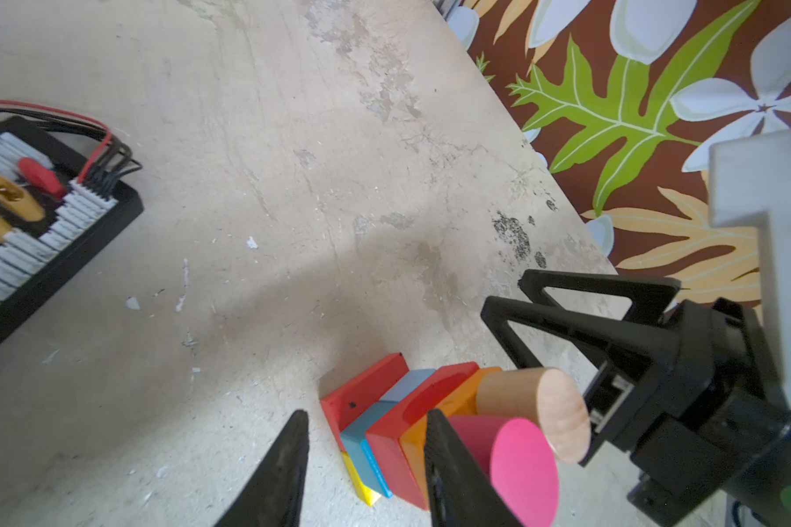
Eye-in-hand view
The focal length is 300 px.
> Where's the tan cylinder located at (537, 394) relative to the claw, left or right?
right
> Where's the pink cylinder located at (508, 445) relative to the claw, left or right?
right
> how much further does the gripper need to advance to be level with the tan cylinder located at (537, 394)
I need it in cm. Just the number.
1.1
